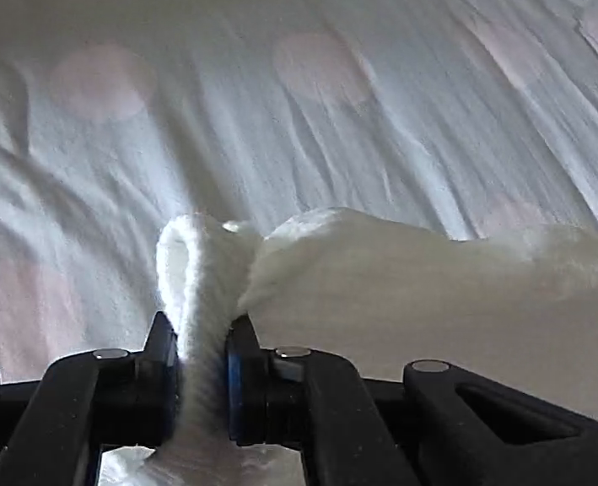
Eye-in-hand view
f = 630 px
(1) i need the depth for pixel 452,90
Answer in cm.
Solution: ~42.7 centimetres
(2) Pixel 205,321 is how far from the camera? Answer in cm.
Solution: ~13.8 centimetres
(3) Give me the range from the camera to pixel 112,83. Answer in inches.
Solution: ~15.2 inches
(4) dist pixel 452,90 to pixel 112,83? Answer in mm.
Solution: ~233 millimetres
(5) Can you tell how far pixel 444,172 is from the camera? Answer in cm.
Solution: ~38.5 centimetres
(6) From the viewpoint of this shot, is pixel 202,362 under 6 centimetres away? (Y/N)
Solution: N
